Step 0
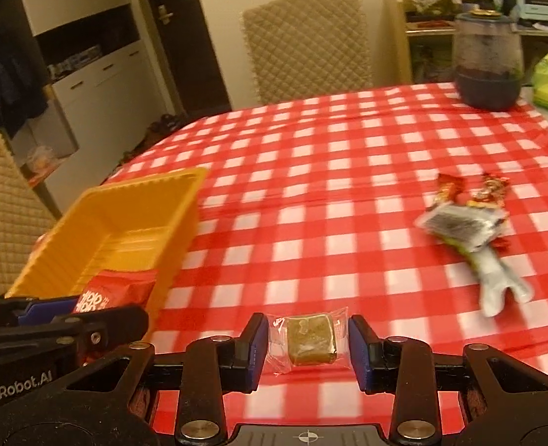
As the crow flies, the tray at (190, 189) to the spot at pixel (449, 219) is 271 mm.
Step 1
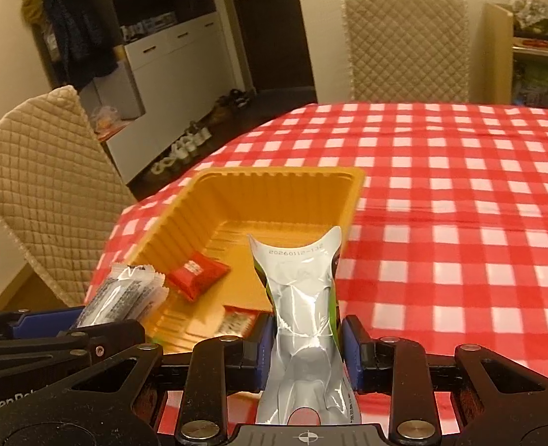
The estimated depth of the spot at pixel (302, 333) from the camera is 127 mm.
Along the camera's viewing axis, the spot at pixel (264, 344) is 108 mm out.
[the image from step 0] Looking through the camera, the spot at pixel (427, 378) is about 71 mm away.
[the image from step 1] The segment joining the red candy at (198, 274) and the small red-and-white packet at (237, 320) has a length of 83 mm.
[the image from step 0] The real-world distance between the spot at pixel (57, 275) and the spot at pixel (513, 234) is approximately 525 mm.
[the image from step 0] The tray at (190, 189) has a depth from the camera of 402 mm.
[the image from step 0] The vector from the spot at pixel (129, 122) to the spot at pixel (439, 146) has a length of 2775 mm.
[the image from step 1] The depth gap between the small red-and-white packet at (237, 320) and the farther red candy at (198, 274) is 60 mm.
